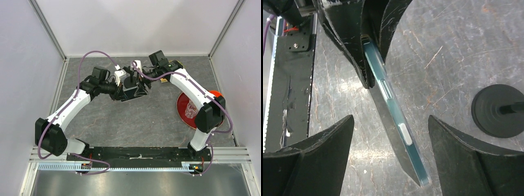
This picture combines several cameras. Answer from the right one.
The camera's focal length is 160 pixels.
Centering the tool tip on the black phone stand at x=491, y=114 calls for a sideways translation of 20.5 cm right.
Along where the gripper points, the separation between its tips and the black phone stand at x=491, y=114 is 10.3 cm.
